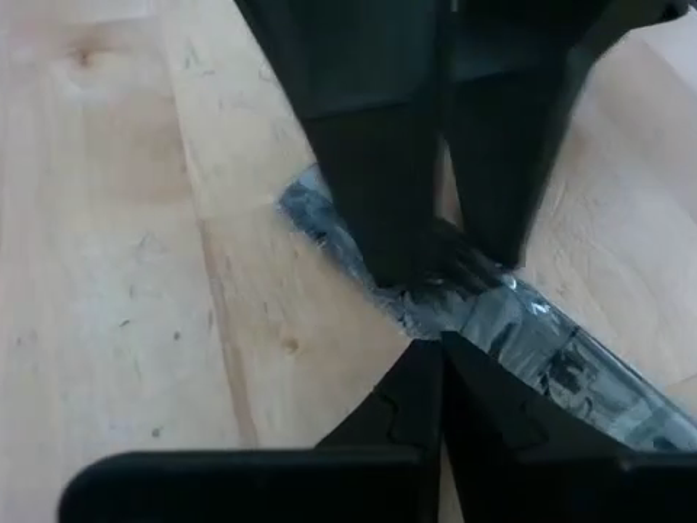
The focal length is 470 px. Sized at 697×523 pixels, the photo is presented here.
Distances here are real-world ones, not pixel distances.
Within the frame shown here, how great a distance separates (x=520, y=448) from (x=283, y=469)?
1.35 inches

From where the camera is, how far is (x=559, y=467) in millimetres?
44

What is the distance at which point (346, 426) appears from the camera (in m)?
0.06

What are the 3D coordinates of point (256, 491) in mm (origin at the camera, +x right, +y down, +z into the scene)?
(-7, 18, 36)

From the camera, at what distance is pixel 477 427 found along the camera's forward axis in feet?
0.23

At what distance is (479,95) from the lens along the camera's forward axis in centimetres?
9.5

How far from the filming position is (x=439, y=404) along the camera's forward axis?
0.07 meters

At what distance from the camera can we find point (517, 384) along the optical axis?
2.94 inches

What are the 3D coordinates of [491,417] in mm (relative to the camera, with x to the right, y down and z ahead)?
(21, 22, 66)

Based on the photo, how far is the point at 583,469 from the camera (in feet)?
0.13

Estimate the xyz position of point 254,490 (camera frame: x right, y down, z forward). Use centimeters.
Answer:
(-0.7, 1.8, 3.6)

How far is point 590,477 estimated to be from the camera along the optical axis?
0.04 meters

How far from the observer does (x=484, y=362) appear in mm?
85
